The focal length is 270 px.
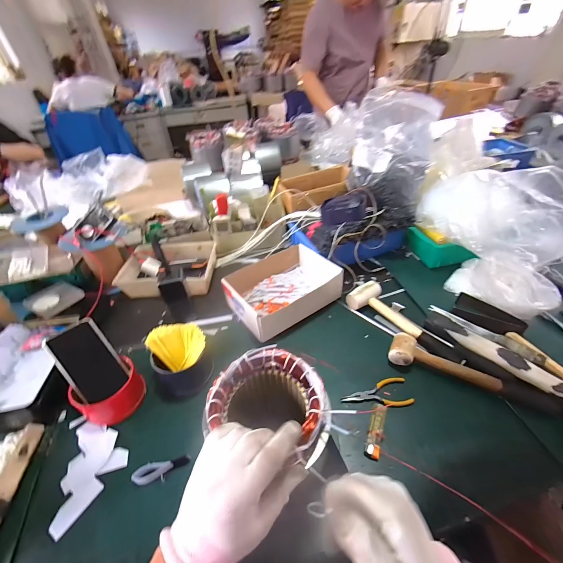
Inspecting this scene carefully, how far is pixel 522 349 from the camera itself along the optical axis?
1.721ft

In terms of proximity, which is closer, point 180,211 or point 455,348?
point 455,348

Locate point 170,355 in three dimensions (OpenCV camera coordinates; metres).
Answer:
(-0.207, 0.139, 0.509)

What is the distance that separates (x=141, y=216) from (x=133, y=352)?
2.131 feet

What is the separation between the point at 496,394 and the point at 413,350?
0.480ft

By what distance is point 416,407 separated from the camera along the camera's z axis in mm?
475

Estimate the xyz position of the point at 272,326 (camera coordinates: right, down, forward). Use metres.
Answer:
(-0.019, 0.097, 0.584)

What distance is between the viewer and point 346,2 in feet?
4.663

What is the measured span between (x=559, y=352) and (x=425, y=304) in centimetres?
25.4

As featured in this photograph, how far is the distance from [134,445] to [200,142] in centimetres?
126.9

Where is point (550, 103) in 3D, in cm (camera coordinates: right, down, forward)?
(173.5, -114.5, 180.7)

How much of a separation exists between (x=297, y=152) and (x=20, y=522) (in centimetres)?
154.7

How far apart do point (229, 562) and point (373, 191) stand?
0.780 m

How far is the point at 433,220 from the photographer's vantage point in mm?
729

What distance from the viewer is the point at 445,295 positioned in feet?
2.181

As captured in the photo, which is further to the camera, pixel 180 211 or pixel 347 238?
pixel 180 211

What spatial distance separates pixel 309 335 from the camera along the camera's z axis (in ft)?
2.025

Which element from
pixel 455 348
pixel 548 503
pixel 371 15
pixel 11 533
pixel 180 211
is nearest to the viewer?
pixel 11 533

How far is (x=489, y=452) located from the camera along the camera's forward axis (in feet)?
1.401

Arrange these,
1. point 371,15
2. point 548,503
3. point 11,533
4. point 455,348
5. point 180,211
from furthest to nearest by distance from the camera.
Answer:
1. point 371,15
2. point 180,211
3. point 548,503
4. point 455,348
5. point 11,533

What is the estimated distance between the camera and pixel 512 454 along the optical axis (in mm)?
422

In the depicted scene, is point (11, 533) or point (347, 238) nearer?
point (11, 533)

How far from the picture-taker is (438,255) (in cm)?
72.4
